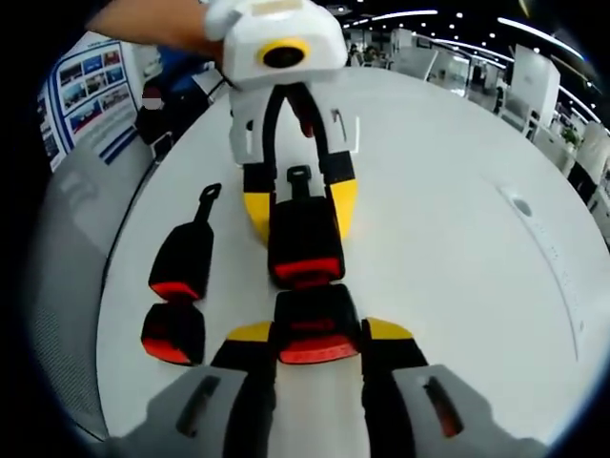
<question>How far from the camera would you say the surface at (x=223, y=174) is? (Unit: cm) A rough figure will do.</question>
<answer>26 centimetres</answer>
<question>How far from the camera would you say the surface at (x=399, y=294) is? (Unit: cm) A rough figure will do.</question>
<answer>13 centimetres</answer>
<question>How far from the camera would you say the surface at (x=371, y=300) is? (Unit: cm) A rough figure will do.</question>
<answer>13 centimetres</answer>
<question>How far from the camera would you say the surface at (x=188, y=216) is? (Unit: cm) A rough figure will do.</question>
<answer>21 centimetres</answer>
<question>How far from the camera would you say the surface at (x=421, y=226) is? (Unit: cm) A rough figure will do.</question>
<answer>17 centimetres</answer>
<question>How far from the camera would you say the surface at (x=230, y=204) is? (Unit: cm) A rough figure will do.</question>
<answer>21 centimetres</answer>
